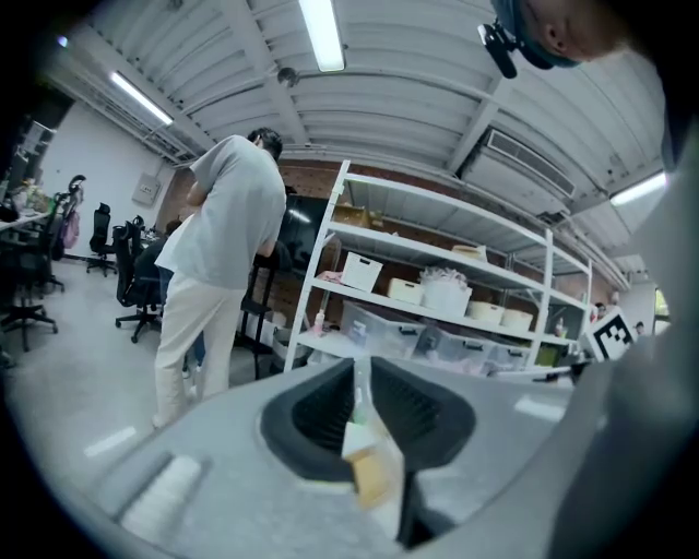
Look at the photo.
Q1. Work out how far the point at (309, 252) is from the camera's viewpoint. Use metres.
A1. About 1.287 metres from the camera.

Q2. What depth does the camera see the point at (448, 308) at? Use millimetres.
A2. 1025 millimetres, roughly.

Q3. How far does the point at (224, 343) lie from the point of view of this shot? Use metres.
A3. Estimated at 0.650 metres.

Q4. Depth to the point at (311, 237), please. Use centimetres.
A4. Roughly 128.3 centimetres from the viewpoint.

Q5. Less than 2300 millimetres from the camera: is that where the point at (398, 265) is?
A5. yes

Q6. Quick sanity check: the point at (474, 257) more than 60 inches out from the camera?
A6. no

